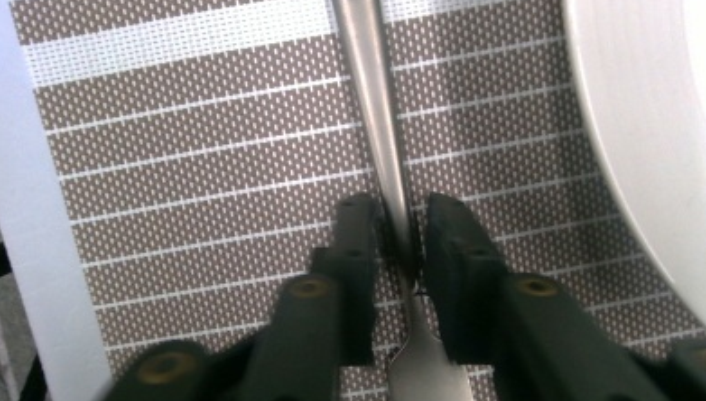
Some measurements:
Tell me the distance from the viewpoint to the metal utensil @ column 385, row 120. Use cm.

Approximately 10 centimeters

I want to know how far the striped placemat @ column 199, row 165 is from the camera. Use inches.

Approximately 4 inches

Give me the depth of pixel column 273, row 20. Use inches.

Approximately 4 inches

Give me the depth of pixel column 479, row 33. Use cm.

Approximately 10 centimeters

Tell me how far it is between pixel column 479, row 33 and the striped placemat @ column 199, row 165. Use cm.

Approximately 9 centimeters

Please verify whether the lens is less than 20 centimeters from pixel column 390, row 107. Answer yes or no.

Yes

